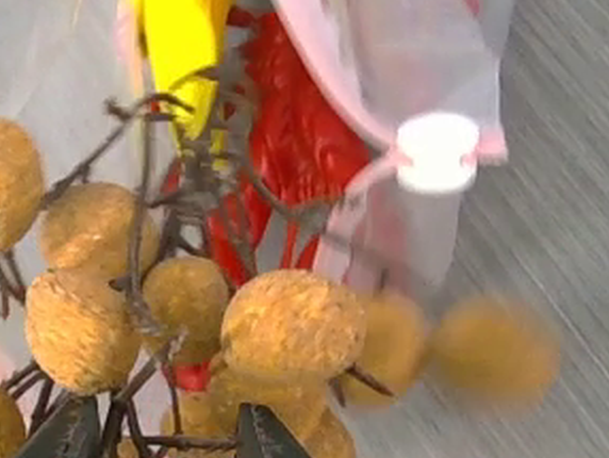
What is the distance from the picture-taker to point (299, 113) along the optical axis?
35.1cm

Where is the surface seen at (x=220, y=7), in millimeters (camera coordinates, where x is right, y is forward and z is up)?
(-35, 346, 89)

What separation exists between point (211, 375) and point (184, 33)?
215mm

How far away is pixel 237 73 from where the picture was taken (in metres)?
0.373

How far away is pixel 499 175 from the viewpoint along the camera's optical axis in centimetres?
39.9

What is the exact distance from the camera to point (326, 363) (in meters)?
0.135

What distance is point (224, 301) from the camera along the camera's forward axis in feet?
0.491

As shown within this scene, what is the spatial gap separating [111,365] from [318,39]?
87 millimetres

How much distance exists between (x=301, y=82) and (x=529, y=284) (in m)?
0.135

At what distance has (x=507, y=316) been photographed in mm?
385

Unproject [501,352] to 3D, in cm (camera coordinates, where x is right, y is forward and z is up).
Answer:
(8.6, 37.9, -5.5)

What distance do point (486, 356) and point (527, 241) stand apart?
55 mm

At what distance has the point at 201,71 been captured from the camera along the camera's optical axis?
33.1cm

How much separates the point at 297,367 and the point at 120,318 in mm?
30

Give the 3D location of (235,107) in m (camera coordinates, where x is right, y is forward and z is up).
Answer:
(-0.030, 0.363, 0.051)

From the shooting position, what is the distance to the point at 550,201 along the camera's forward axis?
391mm

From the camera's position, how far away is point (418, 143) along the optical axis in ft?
0.607

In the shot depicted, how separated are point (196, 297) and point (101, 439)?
33 millimetres
